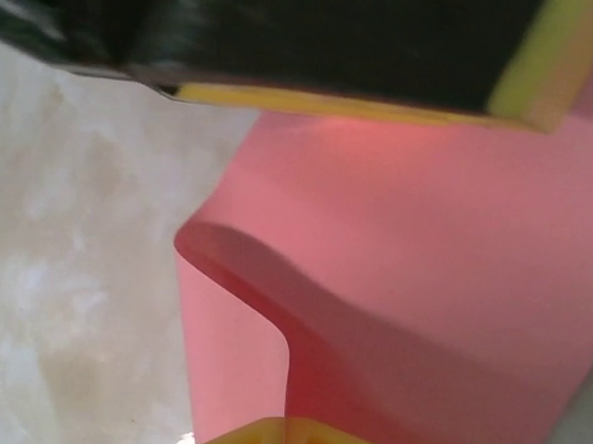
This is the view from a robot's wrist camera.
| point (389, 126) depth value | 12.3 centimetres |
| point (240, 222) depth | 13.5 centimetres |
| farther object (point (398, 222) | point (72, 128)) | point (72, 128) |
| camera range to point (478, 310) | 10.4 centimetres |
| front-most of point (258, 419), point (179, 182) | point (258, 419) |
